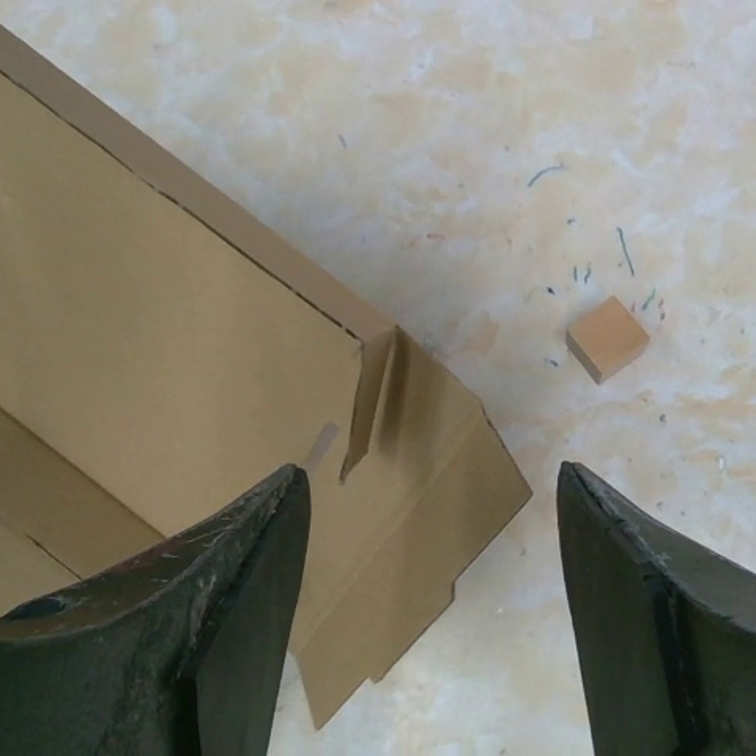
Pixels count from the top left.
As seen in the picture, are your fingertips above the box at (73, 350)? No.
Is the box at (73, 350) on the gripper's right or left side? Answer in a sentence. To grasp the box at (73, 350), the jaws have to slide left.
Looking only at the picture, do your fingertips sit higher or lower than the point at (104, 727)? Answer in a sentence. In the picture, the fingertips appear higher than the point at (104, 727).
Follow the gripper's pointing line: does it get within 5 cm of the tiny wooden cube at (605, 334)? no
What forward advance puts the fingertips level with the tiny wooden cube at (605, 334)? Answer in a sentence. The forward distance from the fingertips along the gripper's axis to the tiny wooden cube at (605, 334) is 11.6 cm.
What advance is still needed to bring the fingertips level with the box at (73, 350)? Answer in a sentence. The axial distance from the jaws to the box at (73, 350) is 7.9 cm.
